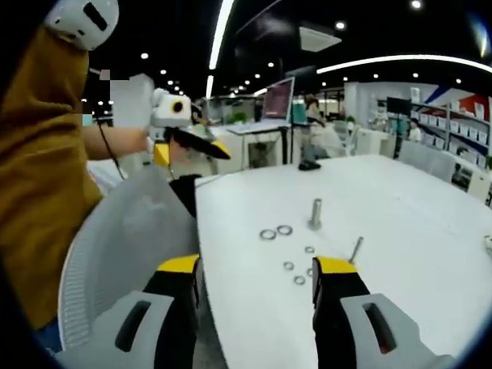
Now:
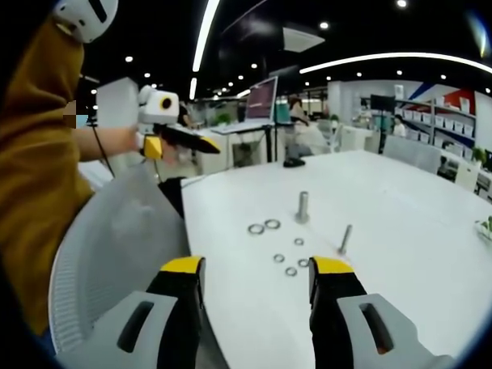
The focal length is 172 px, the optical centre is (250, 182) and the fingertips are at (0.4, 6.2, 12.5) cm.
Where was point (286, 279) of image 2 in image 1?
[294, 287]
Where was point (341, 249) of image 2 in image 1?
[350, 260]
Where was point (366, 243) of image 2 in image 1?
[376, 254]
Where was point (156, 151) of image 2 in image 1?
[164, 160]
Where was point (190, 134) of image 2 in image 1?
[202, 138]
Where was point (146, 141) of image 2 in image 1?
[155, 148]
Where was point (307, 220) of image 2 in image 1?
[319, 227]
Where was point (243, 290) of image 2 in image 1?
[251, 295]
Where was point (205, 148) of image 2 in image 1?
[217, 153]
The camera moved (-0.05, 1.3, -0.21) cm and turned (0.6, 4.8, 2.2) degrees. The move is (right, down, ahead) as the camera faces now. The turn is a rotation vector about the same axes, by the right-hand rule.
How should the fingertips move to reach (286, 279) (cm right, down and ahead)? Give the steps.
Match in image 1: (294, 287)
Lens distortion: too large to triangulate
Estimated depth ≈ 22.4 cm
Right of the camera ≈ 5.4 cm
Down from the camera ≈ 14.5 cm
Offset = (right, down, depth) - fingertips = (5.4, 14.5, 22.4) - (0.4, 6.2, 12.5) = (5.0, 8.3, 9.9) cm
Would closing now pinch that exact spot? no
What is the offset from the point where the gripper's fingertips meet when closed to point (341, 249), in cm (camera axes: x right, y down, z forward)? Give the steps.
Match in image 1: (350, 260)
Lens distortion: too large to triangulate
Estimated depth ≈ 25.7 cm
Right of the camera ≈ 16.0 cm
Down from the camera ≈ 11.8 cm
Offset = (right, down, depth) - fingertips = (16.0, 11.8, 25.7) - (0.4, 6.2, 12.5) = (15.6, 5.6, 13.2) cm
Would closing now pinch that exact spot? no
